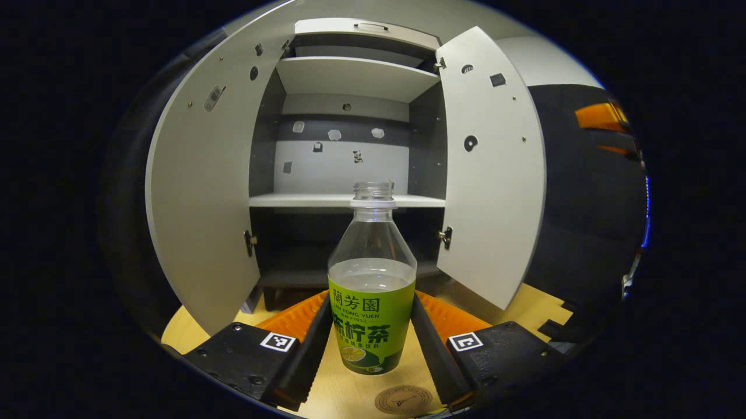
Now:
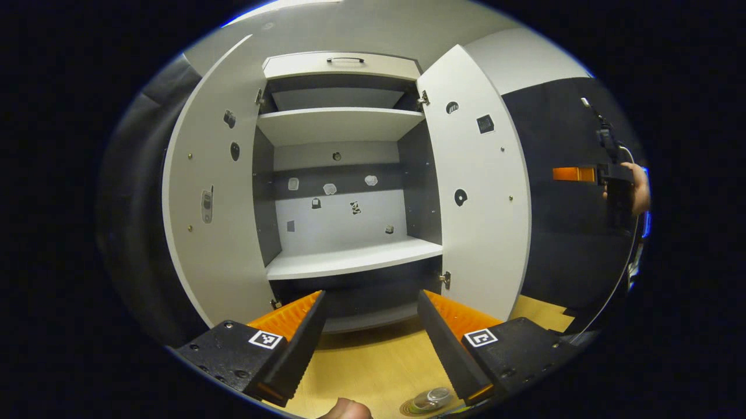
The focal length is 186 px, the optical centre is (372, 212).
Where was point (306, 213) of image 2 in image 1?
[306, 156]
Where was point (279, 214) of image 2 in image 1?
[278, 154]
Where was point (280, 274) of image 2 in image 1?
[262, 201]
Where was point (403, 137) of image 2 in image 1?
[415, 99]
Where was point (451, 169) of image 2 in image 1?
[462, 119]
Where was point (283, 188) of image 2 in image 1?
[287, 130]
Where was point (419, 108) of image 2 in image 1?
[436, 71]
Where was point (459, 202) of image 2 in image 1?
[468, 148]
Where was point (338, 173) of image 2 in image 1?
[346, 122]
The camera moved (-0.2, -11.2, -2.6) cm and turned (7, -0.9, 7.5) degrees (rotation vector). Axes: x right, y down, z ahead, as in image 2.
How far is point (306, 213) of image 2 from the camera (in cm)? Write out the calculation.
Match in image 1: (306, 156)
Lens distortion: too large to triangulate
Estimated depth ≈ 61.4 cm
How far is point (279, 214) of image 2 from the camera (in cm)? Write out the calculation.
Match in image 1: (278, 154)
Lens distortion: too large to triangulate
Estimated depth ≈ 58.7 cm
